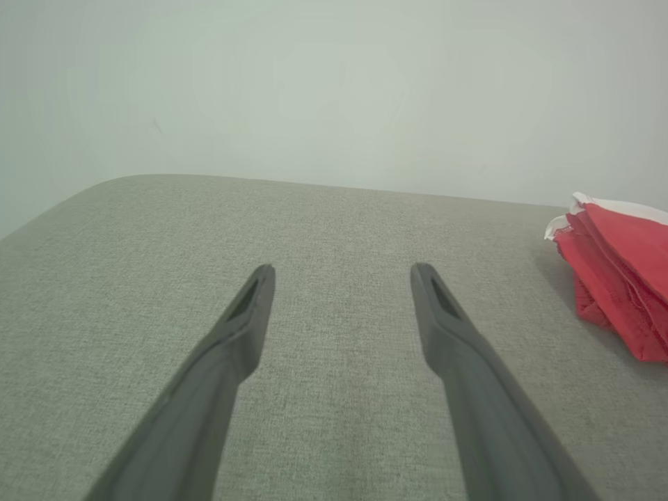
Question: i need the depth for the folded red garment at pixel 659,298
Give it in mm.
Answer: 205 mm

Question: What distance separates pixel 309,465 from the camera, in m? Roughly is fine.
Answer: 0.17 m

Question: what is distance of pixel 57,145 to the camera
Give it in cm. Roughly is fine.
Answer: 62 cm

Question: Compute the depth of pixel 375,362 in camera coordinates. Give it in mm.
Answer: 213 mm

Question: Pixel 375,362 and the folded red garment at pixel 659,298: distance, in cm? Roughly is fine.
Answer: 19 cm

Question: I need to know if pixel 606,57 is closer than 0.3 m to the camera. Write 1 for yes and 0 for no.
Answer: 0

